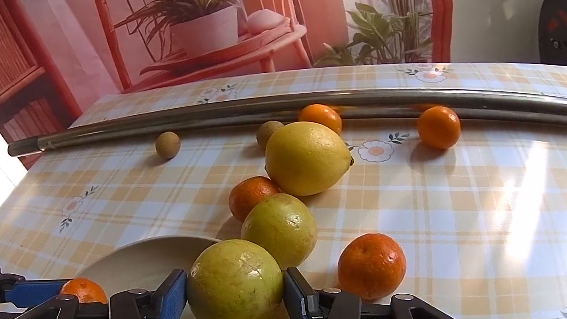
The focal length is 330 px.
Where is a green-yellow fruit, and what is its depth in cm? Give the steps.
Pixel: (281, 224)
Opposite edges: (255, 206), (311, 251)
Apparent size = √((311 - 255)² + (251 - 206)²) = 72 px
Physical size ≈ 4.3 cm
Distance = focal length × physical size / apparent size = 330 × 4.3 / 72 = 19.7 cm
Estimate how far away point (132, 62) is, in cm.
63.1
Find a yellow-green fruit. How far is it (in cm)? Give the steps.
Pixel: (308, 158)
Opposite edges: (277, 130), (333, 185)
Apparent size = √((333 - 277)² + (185 - 130)²) = 78 px
Physical size ≈ 5.6 cm
Distance = focal length × physical size / apparent size = 330 × 5.6 / 78 = 23.7 cm
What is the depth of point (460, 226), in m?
0.188
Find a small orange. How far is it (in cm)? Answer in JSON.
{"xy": [439, 124], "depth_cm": 22.7}
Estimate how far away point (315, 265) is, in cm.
20.9
